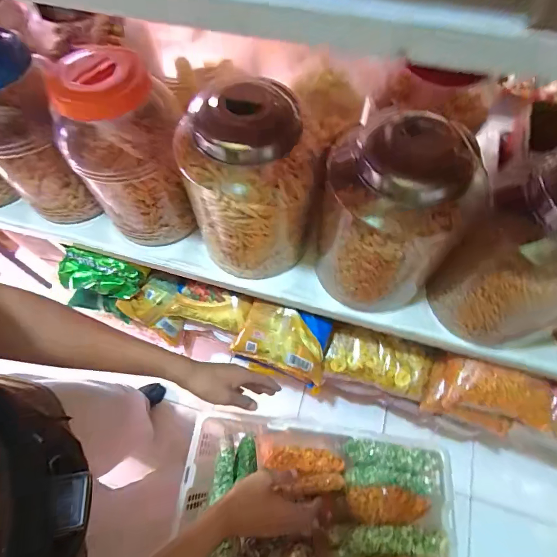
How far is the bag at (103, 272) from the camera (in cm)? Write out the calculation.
Endpoints: (59, 264), (141, 287)
Actual size ≈ 22.4 cm
Size in pixels = √((141 - 59)² + (287 - 264)²) = 85 px
Focal length ≈ 350 px
Depth = focal length × actual size / size in pixels = 350 × 22.4 / 85 = 92.2 cm
